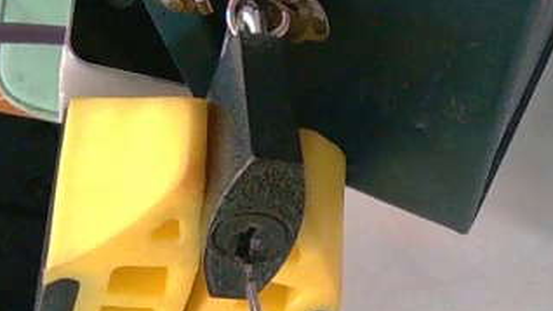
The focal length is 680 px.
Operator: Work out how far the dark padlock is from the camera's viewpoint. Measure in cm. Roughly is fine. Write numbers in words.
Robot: Nine centimetres
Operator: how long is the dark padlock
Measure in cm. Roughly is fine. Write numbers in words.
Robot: Four centimetres
